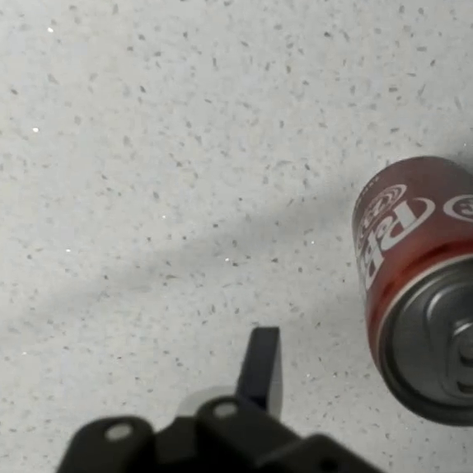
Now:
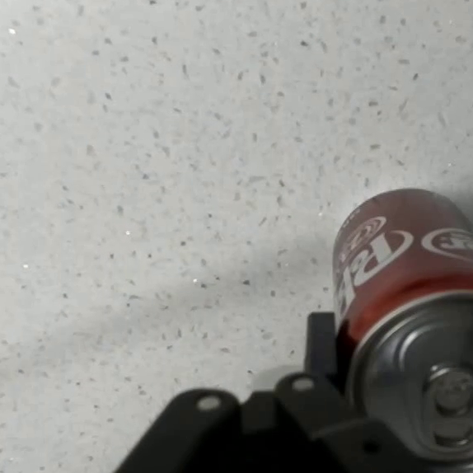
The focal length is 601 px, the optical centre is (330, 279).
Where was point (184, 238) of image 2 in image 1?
[216, 221]
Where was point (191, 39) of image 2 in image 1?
[220, 32]
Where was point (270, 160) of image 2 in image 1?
[296, 145]
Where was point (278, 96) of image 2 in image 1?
[303, 85]
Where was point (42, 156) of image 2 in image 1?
[82, 148]
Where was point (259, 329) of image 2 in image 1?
[288, 303]
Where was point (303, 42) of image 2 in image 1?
[326, 33]
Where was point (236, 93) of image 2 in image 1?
[264, 83]
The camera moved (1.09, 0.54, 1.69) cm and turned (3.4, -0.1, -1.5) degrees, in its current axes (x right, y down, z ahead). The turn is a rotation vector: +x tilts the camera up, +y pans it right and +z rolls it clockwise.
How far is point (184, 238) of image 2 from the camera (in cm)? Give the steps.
In image 1: (216, 221)
Lens distortion: small
Without the rotation = (216, 221) rotated by (-3.4, 0.1, 1.5) degrees = (219, 254)
Shift in x = 219 − 184 = 35 px
Pixels from centre = 219 − 330 = -111 px
Depth = (focal length × move right − pixels from centre × move ahead) / shift = (601 × 1.09 − (-111) × 1.69) / 35 = (655.09 − (-187.59)) / 35 = 842.68 / 35 = 24.1 cm
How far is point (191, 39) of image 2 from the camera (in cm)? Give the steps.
In image 1: (220, 32)
Lens distortion: small
Without the rotation = (220, 32) rotated by (-3.4, 0.1, 1.5) degrees = (229, 70)
Shift in x = 229 − 191 = 38 px
Pixels from centre = 229 − 330 = -101 px
Depth = (focal length × move right − pixels from centre × move ahead) / shift = (601 × 1.09 − (-101) × 1.69) / 38 = (655.09 − (-170.69)) / 38 = 825.78 / 38 = 21.7 cm
